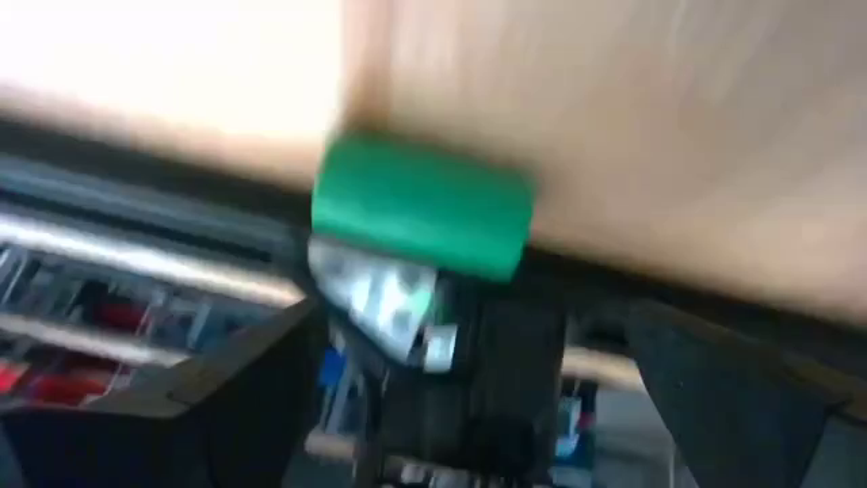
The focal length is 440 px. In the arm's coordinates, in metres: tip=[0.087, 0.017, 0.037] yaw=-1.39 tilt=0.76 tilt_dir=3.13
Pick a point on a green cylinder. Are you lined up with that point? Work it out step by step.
Green cylinder: at (421, 204)
Going straight down, the gripper lands at: (494, 205)
Gap right in the picture ≈ -0.020 m
Gap up in the picture ≈ 0.001 m
Picture right, in the arm's axes = (cos(yaw), sin(yaw)) = (cos(-1.39), sin(-1.39)) = (0.180, -0.984)
Picture up, in the arm's axes = (-sin(yaw), cos(yaw)) = (0.984, 0.180)
Move = gap right · picture right + gap up · picture up = -0.020 · (0.180, -0.984) + 0.001 · (0.984, 0.180) = (-0.003, 0.020) m
New position = tip + move = (0.087, 0.017) + (-0.003, 0.020) = (0.084, 0.037) m
Length of the move = √((-0.003)² + 0.020²) = 0.02022 m
Lined up (within 0.02 m)? 0.02022 ≥ 0.02, so no
